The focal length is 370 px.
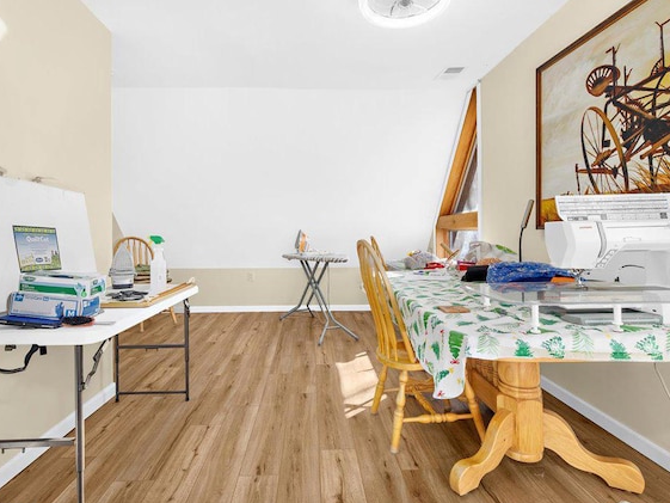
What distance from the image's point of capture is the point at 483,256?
2.51 m

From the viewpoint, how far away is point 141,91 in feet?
11.9

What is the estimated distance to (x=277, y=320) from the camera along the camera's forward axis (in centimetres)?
437

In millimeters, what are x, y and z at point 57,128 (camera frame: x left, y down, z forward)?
(1426, -633, 1877)

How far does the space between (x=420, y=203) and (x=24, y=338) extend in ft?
13.4

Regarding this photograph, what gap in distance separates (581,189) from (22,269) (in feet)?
9.05

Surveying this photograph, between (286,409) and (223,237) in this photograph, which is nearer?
(286,409)

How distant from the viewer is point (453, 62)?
3.13 meters

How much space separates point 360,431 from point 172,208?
3.53 meters

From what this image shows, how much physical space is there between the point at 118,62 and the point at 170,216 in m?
1.81

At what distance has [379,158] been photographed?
13.9 ft

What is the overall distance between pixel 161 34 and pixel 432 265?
2506 mm

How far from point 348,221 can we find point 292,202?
2.40 feet

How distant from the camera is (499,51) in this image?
2.94 m

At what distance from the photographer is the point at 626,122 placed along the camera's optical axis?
1842mm

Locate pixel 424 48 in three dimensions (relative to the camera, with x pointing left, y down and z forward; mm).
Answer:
(-686, -1565, 2880)

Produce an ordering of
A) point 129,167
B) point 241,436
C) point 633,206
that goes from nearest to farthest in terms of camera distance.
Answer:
point 633,206 → point 241,436 → point 129,167

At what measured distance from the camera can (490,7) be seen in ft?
7.72

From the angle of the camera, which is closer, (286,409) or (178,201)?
(286,409)

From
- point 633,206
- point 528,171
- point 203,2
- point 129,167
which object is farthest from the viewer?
point 129,167

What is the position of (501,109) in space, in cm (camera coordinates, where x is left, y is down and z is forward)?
(-135, -116, 306)

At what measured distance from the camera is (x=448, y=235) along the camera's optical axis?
15.5 ft

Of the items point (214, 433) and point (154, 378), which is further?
point (154, 378)
